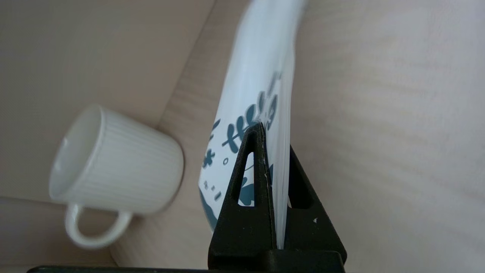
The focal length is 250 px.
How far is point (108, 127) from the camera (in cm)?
21.5
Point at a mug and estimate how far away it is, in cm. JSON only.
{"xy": [125, 171], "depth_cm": 22.3}
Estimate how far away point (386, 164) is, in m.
0.15
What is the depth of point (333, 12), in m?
0.22
